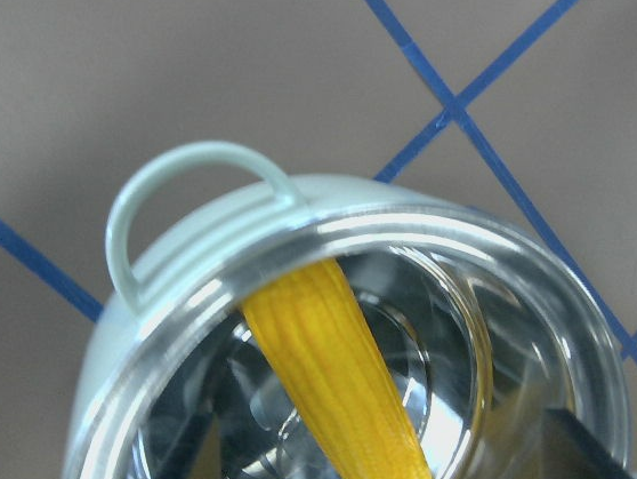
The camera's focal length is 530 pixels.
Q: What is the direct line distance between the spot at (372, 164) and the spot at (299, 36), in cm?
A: 8.5 centimetres
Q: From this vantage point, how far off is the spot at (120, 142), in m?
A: 0.280 metres
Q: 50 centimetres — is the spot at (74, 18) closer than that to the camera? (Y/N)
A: Y
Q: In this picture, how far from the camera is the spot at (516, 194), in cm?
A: 35.6 centimetres
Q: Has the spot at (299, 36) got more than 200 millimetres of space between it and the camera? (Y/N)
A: Y
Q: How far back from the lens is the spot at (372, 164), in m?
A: 0.322 metres
